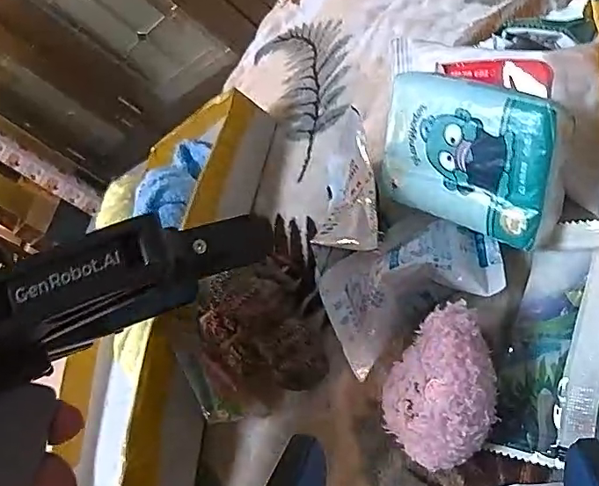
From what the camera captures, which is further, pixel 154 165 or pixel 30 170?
pixel 30 170

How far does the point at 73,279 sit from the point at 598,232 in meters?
0.171

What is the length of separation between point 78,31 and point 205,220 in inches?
69.31

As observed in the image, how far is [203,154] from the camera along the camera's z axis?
42.6 centimetres

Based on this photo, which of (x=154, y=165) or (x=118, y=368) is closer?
(x=118, y=368)

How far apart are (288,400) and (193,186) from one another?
19.8 cm

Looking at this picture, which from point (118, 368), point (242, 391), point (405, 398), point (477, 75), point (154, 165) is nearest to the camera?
point (405, 398)

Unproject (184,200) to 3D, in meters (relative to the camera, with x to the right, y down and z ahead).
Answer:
(-0.083, -0.031, 0.382)

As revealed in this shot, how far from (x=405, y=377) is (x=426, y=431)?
0.066 ft

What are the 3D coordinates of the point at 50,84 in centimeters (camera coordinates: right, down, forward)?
(-111.2, -69.9, 212.2)

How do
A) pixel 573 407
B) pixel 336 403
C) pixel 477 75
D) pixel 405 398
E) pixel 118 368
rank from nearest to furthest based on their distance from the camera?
1. pixel 573 407
2. pixel 405 398
3. pixel 477 75
4. pixel 336 403
5. pixel 118 368

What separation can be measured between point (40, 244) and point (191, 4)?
6.259ft

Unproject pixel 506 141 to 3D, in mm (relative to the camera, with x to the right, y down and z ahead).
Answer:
(69, -36, 174)

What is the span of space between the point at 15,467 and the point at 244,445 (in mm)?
135

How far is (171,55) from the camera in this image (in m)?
1.736

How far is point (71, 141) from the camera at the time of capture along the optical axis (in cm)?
258.3

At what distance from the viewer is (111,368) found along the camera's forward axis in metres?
0.436

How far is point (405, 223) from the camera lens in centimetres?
22.8

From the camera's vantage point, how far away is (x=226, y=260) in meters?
0.202

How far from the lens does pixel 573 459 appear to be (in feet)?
0.317

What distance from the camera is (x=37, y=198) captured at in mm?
2653

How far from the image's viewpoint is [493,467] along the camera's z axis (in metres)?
0.166

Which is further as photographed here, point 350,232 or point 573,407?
point 350,232
